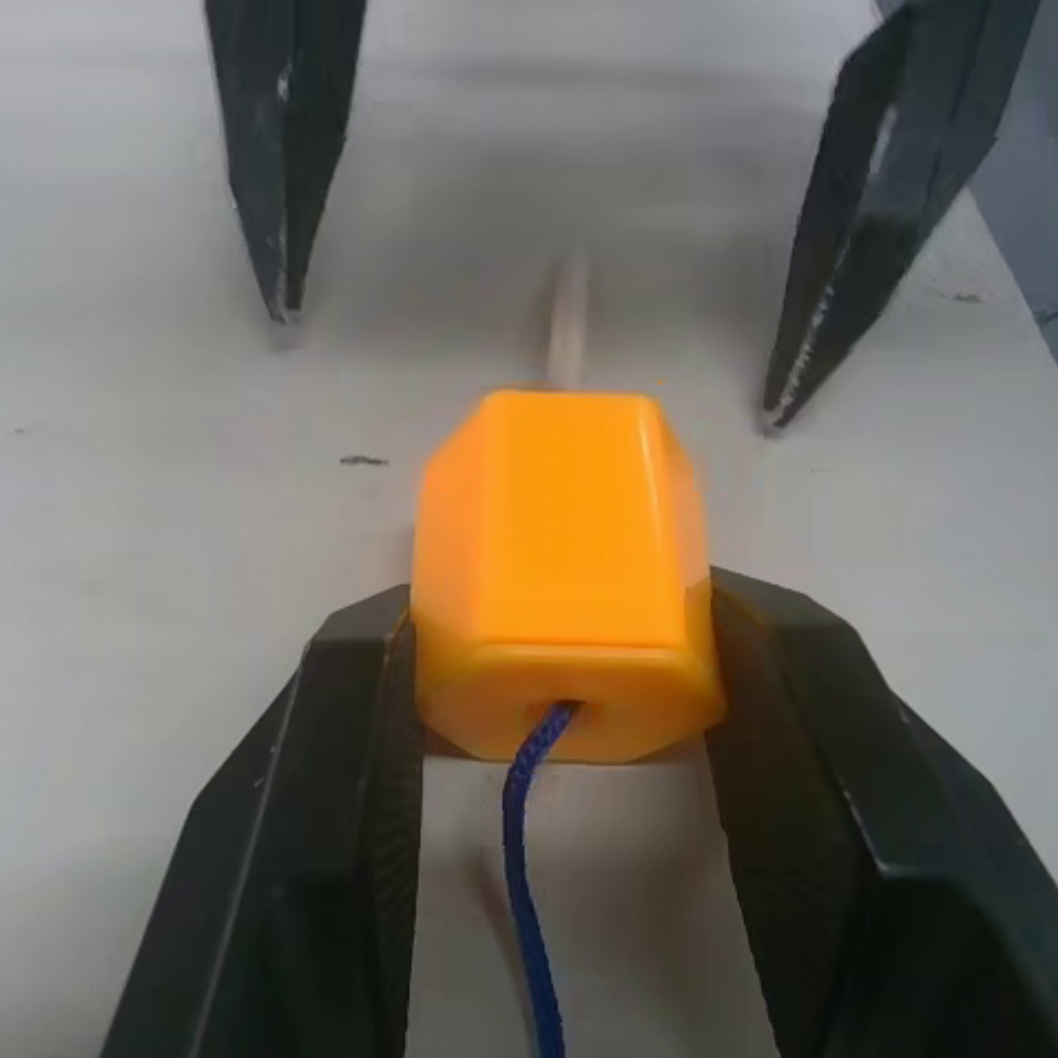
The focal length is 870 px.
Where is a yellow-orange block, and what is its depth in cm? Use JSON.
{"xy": [561, 581], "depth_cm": 7.9}
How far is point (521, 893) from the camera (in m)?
0.082
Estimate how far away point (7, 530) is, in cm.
11.0
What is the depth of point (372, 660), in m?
0.073
